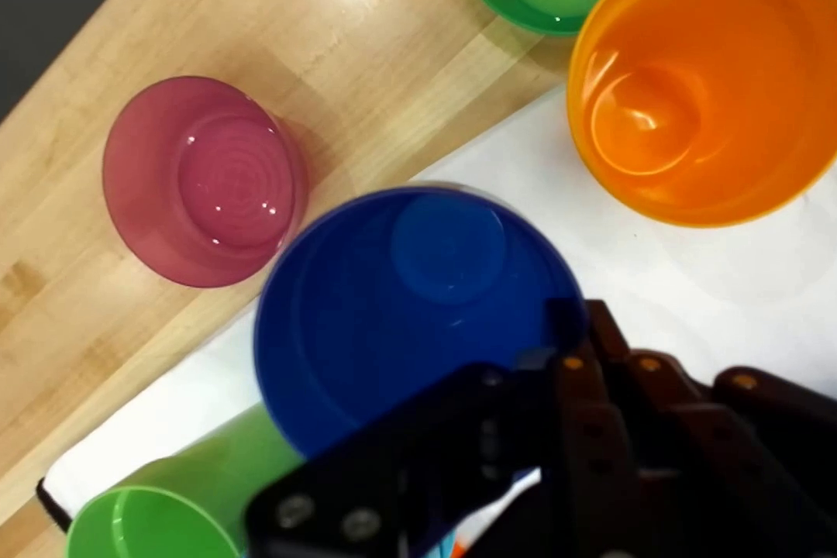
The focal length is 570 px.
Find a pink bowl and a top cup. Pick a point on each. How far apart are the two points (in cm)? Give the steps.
Pink bowl: at (204, 167), depth ≈ 37.1 cm
Top cup: at (717, 84), depth ≈ 29.6 cm
Offset in the image plane ≈ 30.5 cm
Depth offset = 37.1 - 29.6 = 7.5 cm
Total distance = √(offset in the image plane² + depth offset²) = √(30.5² + 7.5²) = 31.4 cm
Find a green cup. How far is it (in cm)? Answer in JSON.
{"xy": [170, 512], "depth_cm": 30.0}
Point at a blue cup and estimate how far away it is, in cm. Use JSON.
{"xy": [414, 281], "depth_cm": 21.1}
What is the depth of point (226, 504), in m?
0.247
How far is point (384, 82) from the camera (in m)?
0.346
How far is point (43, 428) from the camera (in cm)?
42.7
